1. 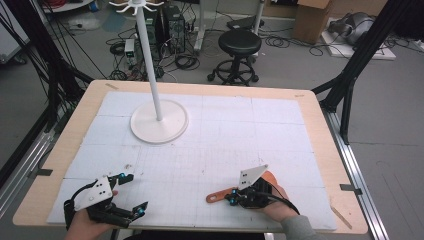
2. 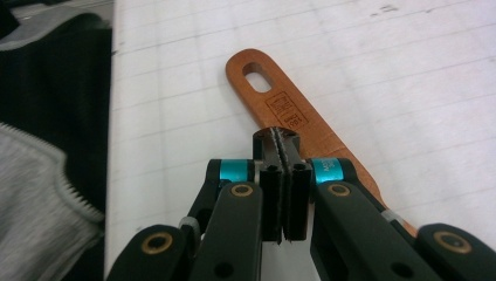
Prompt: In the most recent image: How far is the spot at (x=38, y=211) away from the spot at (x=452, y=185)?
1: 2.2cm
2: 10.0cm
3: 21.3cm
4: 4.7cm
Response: 3: 21.3cm

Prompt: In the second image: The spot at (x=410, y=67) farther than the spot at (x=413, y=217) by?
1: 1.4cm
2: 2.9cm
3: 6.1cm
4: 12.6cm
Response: 2: 2.9cm

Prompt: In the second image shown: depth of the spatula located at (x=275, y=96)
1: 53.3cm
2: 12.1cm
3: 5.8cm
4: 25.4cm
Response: 2: 12.1cm

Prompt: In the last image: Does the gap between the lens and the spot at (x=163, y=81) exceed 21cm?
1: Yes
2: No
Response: 2: No

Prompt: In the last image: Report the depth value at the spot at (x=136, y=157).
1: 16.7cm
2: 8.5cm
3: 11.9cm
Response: 3: 11.9cm

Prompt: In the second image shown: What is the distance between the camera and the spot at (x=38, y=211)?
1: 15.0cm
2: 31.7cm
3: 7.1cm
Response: 1: 15.0cm

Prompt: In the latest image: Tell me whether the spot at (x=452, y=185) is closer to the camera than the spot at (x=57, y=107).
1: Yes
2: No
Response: 1: Yes

